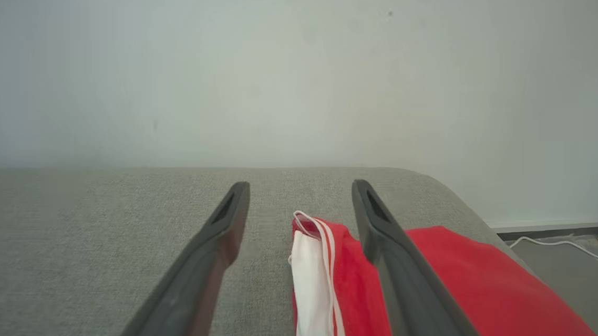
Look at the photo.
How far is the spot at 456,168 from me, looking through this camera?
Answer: 55 cm
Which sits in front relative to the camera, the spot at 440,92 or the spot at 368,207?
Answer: the spot at 368,207
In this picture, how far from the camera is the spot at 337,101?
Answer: 45 cm
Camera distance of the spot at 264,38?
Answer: 39 cm
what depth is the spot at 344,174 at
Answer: 37 cm
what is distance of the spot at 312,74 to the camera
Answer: 42 cm
